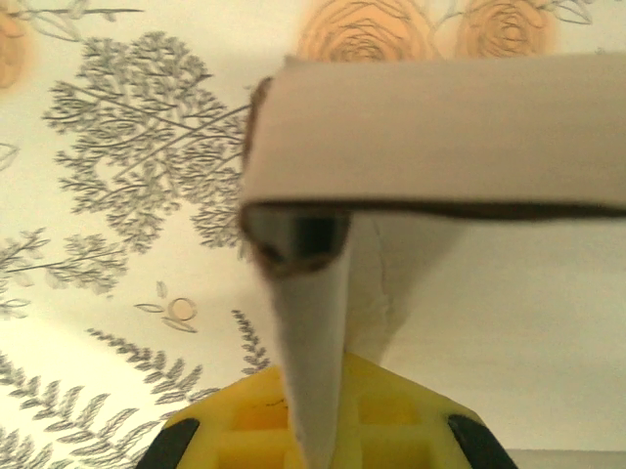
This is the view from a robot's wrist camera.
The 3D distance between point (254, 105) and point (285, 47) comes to 1.8 cm.
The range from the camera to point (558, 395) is 14.5 cm.
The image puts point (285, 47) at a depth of 10.7 cm.
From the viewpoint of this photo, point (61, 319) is 11.3 cm away.
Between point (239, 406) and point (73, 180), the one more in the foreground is point (239, 406).
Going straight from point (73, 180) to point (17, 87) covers 2.8 cm.
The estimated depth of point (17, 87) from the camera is 10.2 cm.
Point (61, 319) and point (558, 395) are 17.6 cm apart.
